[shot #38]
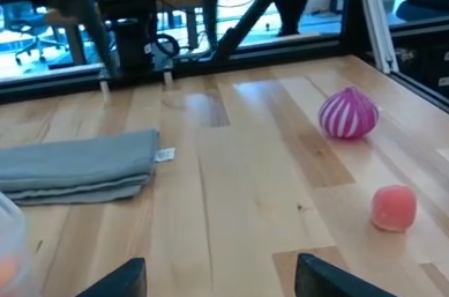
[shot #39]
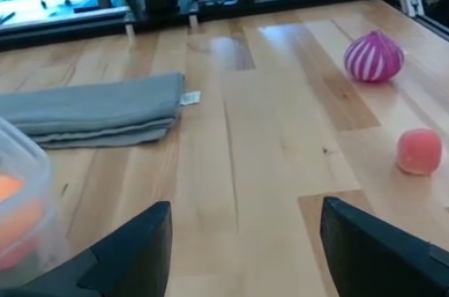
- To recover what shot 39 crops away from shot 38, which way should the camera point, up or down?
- up
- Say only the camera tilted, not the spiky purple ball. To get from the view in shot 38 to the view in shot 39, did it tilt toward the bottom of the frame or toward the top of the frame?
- toward the bottom of the frame
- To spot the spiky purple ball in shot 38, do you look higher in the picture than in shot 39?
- no
